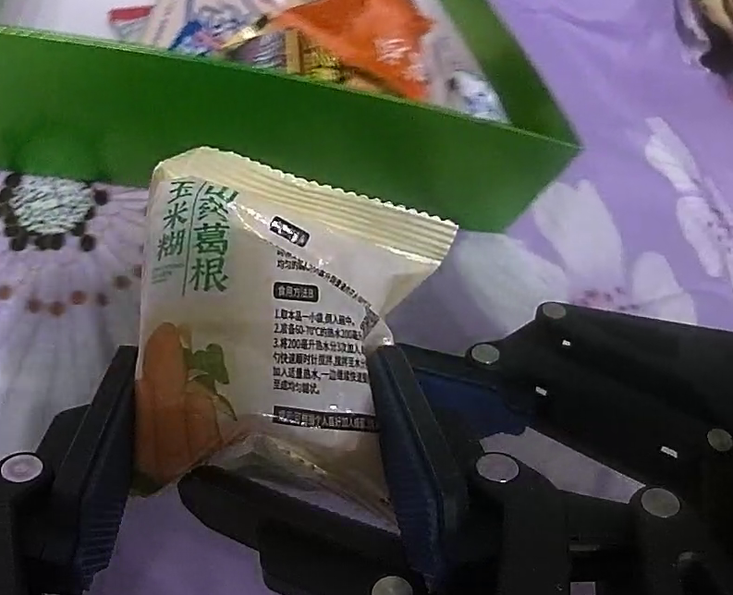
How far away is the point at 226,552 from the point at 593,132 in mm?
419

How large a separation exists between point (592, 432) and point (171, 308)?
3.90 inches

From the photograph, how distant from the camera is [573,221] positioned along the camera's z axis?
349 mm

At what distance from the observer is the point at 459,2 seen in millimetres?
338

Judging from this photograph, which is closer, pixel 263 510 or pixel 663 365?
pixel 263 510

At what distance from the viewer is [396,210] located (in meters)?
0.133

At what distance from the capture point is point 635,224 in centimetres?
39.4

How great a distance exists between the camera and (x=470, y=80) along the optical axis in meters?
0.273

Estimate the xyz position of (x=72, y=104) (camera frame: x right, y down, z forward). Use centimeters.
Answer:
(-9.9, -6.5, 16.7)

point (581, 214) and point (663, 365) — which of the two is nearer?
point (663, 365)

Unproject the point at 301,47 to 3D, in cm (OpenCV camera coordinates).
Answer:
(-2.3, -9.5, 20.1)

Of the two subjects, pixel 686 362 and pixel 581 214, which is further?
pixel 581 214

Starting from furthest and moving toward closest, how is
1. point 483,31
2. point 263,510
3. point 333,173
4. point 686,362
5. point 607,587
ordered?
point 483,31
point 333,173
point 686,362
point 263,510
point 607,587

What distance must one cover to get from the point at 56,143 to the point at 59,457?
148mm

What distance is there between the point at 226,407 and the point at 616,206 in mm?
371

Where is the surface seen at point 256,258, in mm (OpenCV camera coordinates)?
(-22, -8, 110)

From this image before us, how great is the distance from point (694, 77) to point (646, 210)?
50.6 cm

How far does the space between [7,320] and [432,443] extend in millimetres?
148

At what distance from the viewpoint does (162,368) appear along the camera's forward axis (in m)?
0.097

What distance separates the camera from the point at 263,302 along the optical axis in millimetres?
107

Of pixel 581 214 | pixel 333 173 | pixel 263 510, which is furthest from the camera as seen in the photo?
pixel 581 214

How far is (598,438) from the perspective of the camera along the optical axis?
126mm

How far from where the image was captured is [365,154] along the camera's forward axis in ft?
0.743
